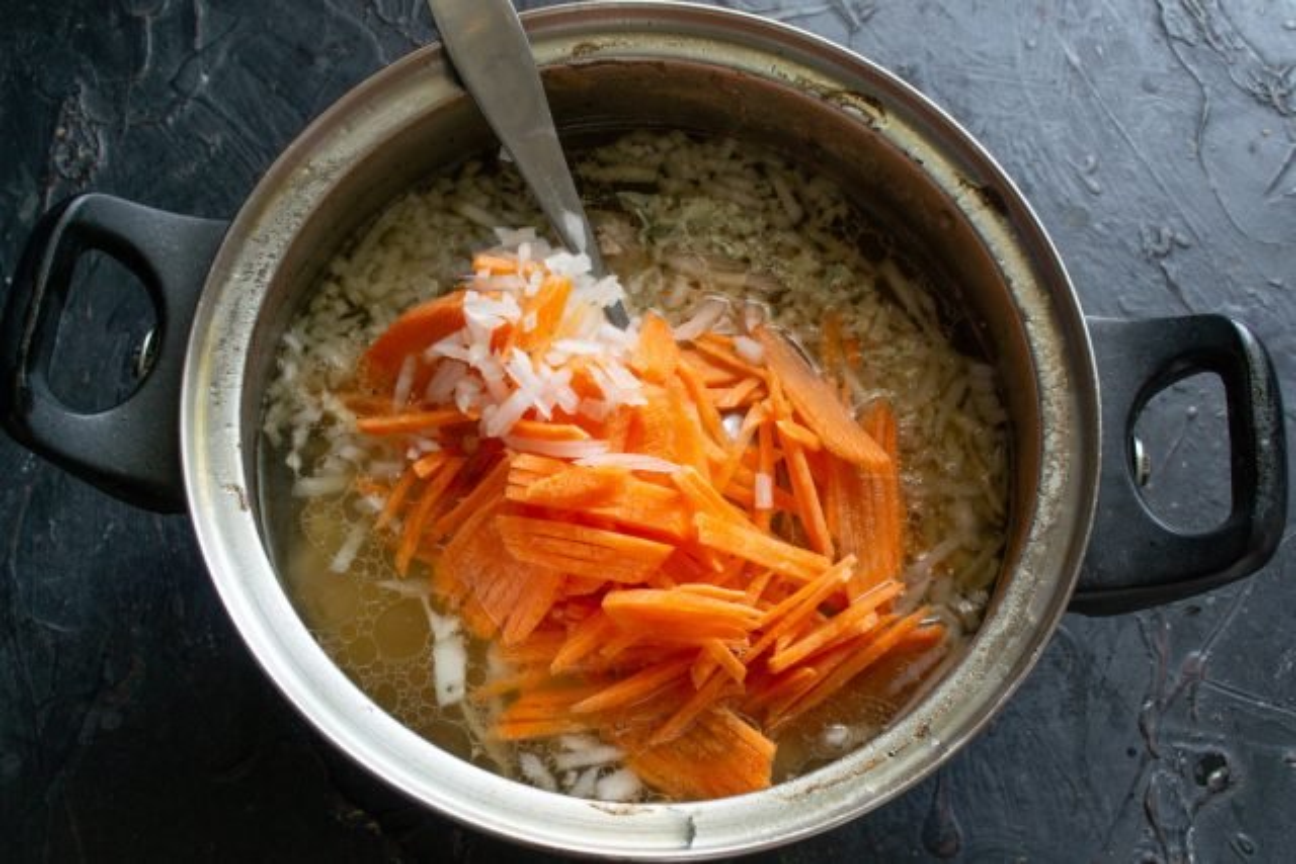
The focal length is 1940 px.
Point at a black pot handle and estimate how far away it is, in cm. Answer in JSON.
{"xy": [1252, 458], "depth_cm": 41.6}
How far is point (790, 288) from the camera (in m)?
0.478
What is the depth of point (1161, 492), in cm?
50.6
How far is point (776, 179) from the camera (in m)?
0.487
